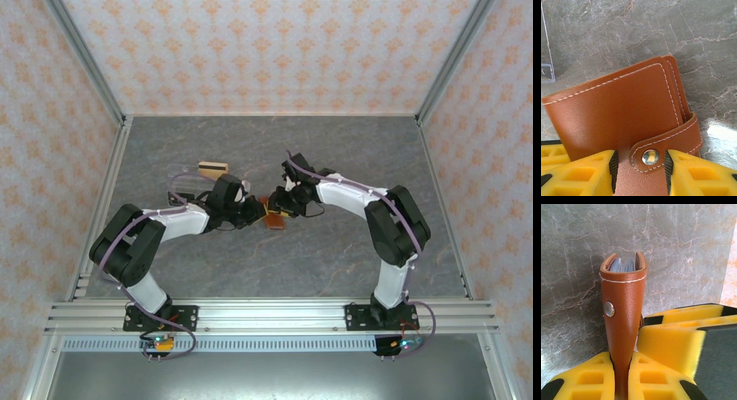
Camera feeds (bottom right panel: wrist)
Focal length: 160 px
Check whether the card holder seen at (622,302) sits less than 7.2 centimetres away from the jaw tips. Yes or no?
Yes
